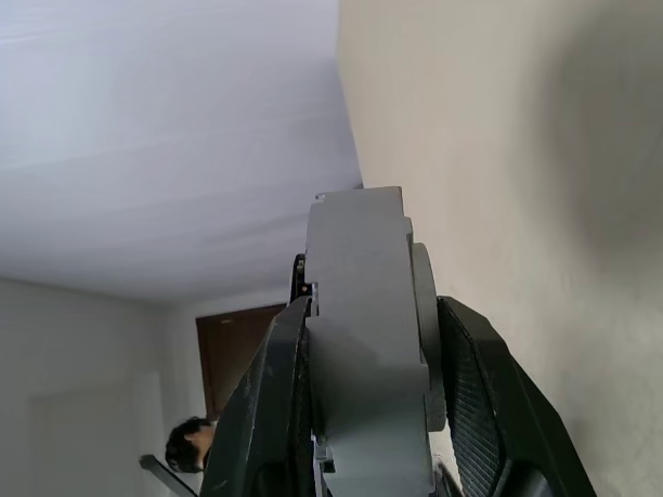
From the spot at <260, 432> to the housing seen at <356, 347> it is 0.03 m.
From the spot at <463, 386> to the spot at <507, 360> it is 0.01 m.
From the spot at <359, 273> to the lid seen at <425, 335> it is 0.02 m.
From the spot at <320, 250> to the spot at <366, 476> it is 0.05 m.
From the lens, the lid seen at <425, 335> is about 0.09 m away.
For the housing seen at <356, 347> versus the spot at <260, 432>, closer to the camera is the spot at <260, 432>.
